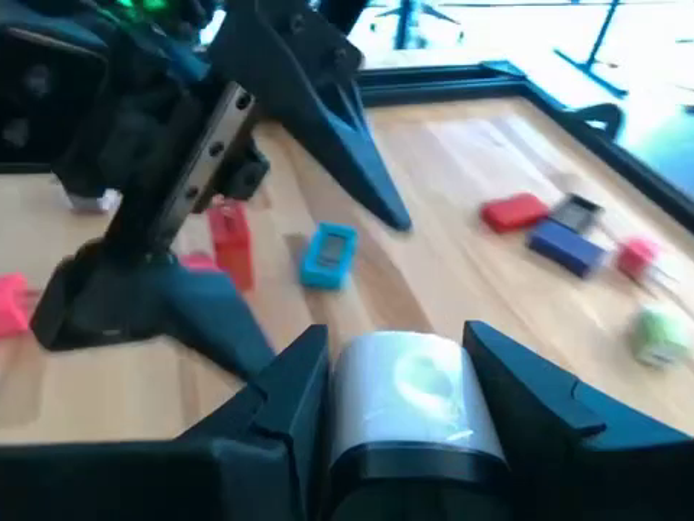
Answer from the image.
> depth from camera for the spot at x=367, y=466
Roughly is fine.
It's roughly 7 centimeters from the lens.
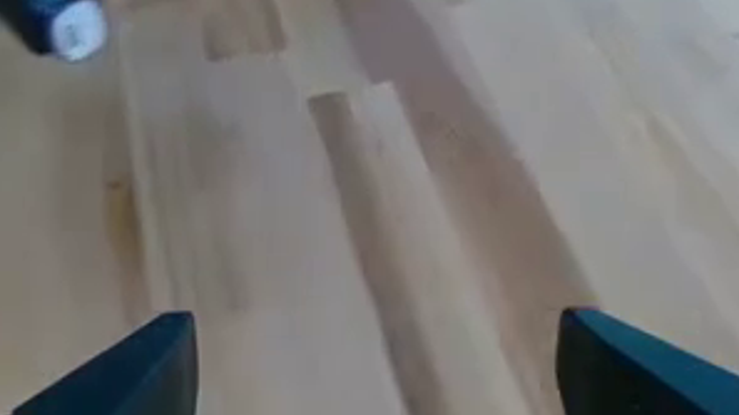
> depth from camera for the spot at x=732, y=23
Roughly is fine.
It's roughly 44 centimeters from the lens.
